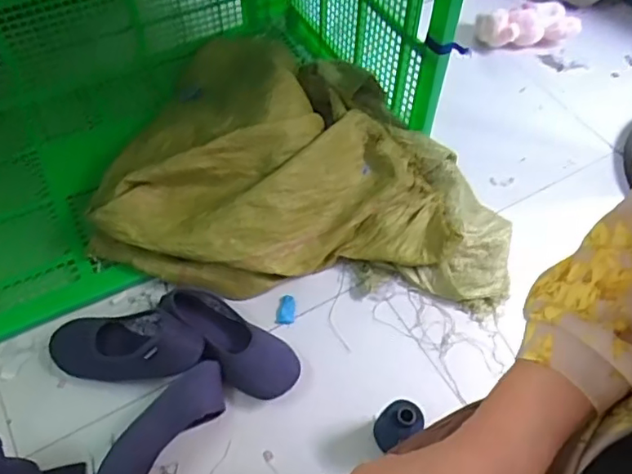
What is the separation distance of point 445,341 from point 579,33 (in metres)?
0.875

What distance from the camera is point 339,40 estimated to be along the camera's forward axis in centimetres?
123.8

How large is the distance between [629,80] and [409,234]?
0.778m

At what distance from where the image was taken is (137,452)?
2.557 ft

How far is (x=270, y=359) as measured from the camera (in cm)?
86.2

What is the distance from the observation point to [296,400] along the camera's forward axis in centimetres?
85.5

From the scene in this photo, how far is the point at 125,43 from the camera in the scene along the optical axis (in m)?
1.203

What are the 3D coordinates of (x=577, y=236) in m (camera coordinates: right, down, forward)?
(0.551, -0.001, 1.205)

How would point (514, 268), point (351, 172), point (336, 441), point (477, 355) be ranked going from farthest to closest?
point (514, 268) > point (351, 172) > point (477, 355) > point (336, 441)

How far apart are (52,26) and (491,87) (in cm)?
90.9

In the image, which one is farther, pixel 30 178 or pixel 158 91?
pixel 158 91

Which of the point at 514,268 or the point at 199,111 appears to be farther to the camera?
the point at 514,268

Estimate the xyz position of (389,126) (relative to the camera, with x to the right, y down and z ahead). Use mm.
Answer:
(134, -204, 1053)

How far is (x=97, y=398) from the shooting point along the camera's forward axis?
884 mm

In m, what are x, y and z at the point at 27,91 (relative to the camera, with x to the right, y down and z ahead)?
(-0.598, -0.300, 1.186)

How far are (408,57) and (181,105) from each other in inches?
16.79

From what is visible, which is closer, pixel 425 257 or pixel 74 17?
pixel 425 257

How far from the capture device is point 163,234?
3.057 feet

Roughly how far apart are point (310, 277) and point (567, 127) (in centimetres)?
74.2

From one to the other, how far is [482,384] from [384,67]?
23.91 inches

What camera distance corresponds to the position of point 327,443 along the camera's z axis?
831mm

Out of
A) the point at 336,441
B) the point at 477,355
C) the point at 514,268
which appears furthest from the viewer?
the point at 514,268

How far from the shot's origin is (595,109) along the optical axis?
1.337m
